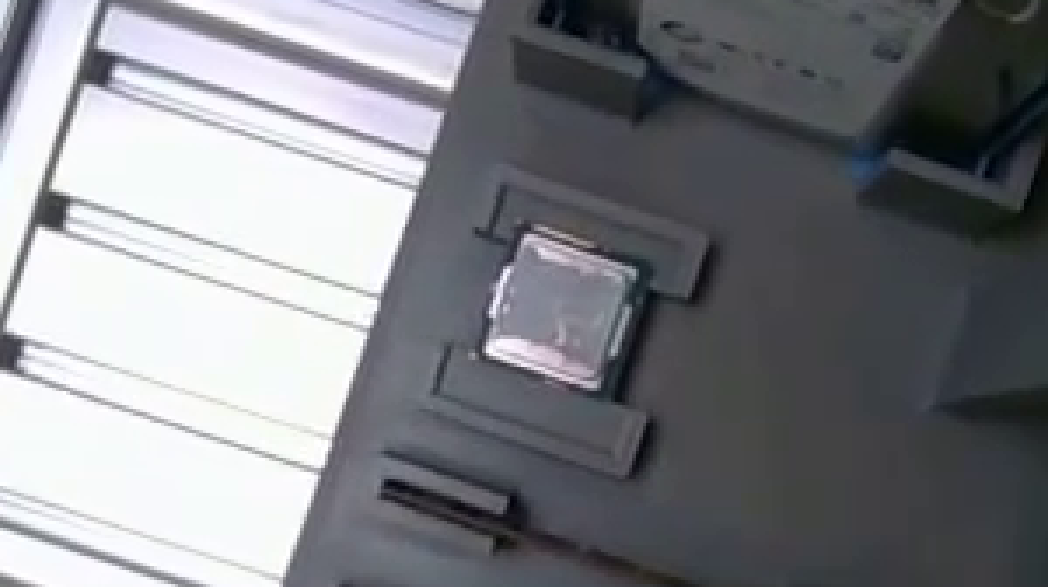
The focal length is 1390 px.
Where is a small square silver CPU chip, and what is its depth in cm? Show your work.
Pixel: (560, 312)
Endpoints: (494, 288), (630, 331)
Size in pixels = √((630 - 494)² + (331 - 288)²) = 143 px
Real size ≈ 3.5 cm
Distance = focal length · real size / size in pixels = 1390 · 3.5 / 143 = 34.0 cm
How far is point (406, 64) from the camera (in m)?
0.359
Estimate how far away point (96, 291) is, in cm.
36.1
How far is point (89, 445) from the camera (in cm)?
36.2
